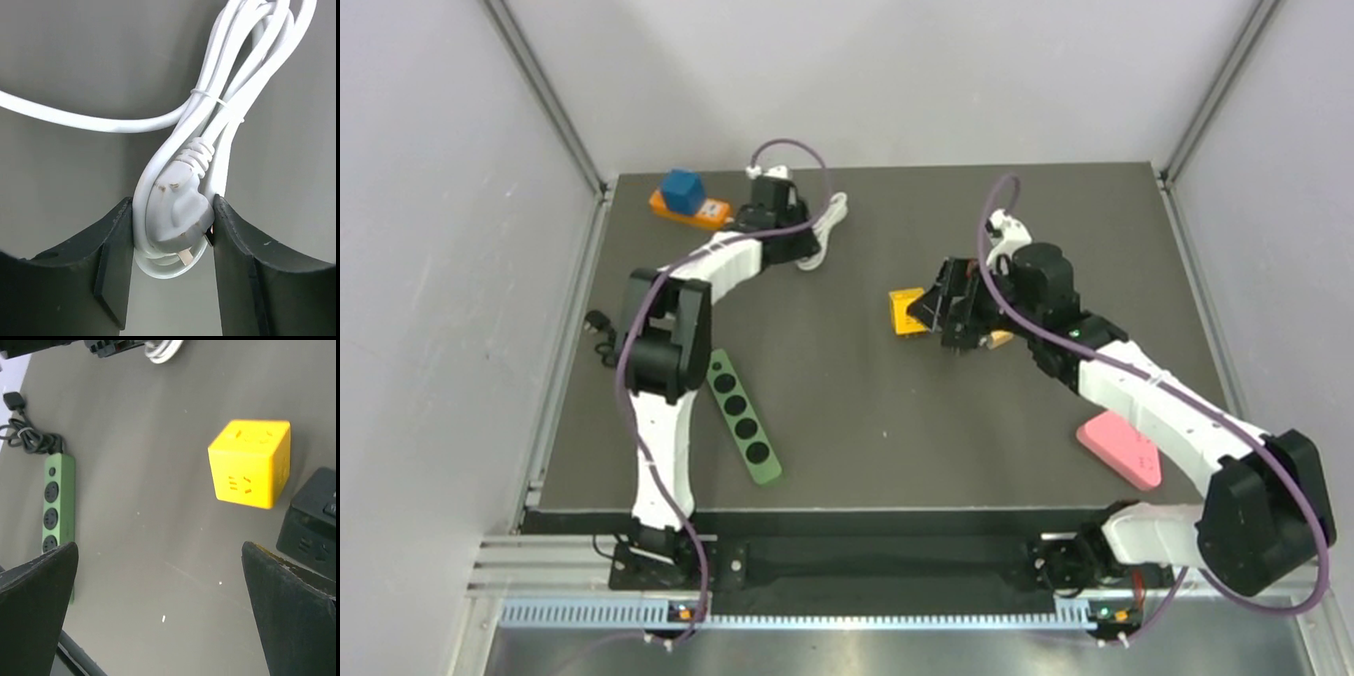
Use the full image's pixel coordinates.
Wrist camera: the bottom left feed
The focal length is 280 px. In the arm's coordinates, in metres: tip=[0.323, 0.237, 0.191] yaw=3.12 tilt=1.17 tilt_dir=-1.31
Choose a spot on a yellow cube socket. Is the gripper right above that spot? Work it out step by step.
Yellow cube socket: at (251, 462)
Spot straight below the gripper: (250, 559)
Offset right in the image ≈ 0.027 m
Offset up in the image ≈ 0.078 m
Image right, in the arm's axes = (cos(yaw), sin(yaw)) = (cos(3.12), sin(3.12)) = (-1.000, 0.022)
Image up, in the arm's axes = (-sin(yaw), cos(yaw)) = (-0.022, -1.000)
Move = offset right × image right + offset up × image up = 0.027 × (-1.000, 0.022) + 0.078 × (-0.022, -1.000) = (-0.029, -0.077) m
Goal = tip + move = (0.323, 0.237) + (-0.029, -0.077) = (0.294, 0.160) m
Distance to move = √((-0.029)² + (-0.077)²) = 0.082 m
Lined up (within 0.02 m)? 0.082 ≥ 0.02, so no
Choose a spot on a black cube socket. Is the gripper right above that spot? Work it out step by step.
Black cube socket: at (335, 522)
Spot straight below the gripper: (250, 559)
Offset right in the image ≈ 0.084 m
Offset up in the image ≈ 0.021 m
Image right, in the arm's axes = (cos(yaw), sin(yaw)) = (cos(3.12), sin(3.12)) = (-1.000, 0.022)
Image up, in the arm's axes = (-sin(yaw), cos(yaw)) = (-0.022, -1.000)
Move = offset right × image right + offset up × image up = 0.084 × (-1.000, 0.022) + 0.021 × (-0.022, -1.000) = (-0.084, -0.019) m
Goal = tip + move = (0.323, 0.237) + (-0.084, -0.019) = (0.239, 0.218) m
Distance to move = √((-0.084)² + (-0.019)²) = 0.086 m
Lined up (within 0.02 m)? 0.086 ≥ 0.02, so no
